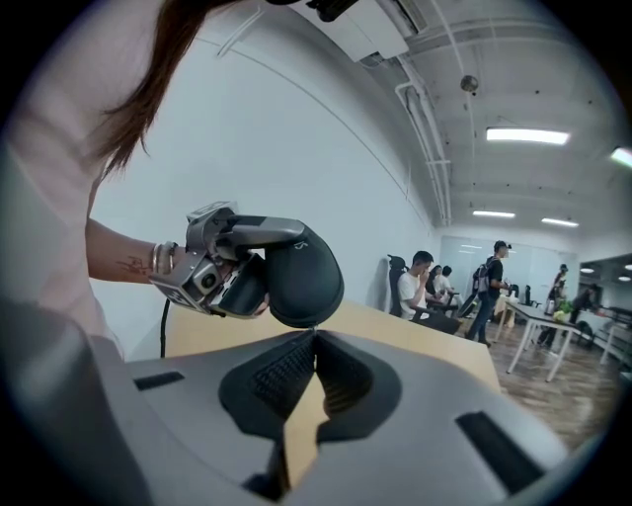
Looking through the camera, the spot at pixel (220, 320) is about 46 cm away.
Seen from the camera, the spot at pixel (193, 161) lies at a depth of 47 cm.
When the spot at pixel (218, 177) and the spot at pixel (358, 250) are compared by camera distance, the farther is the spot at pixel (358, 250).
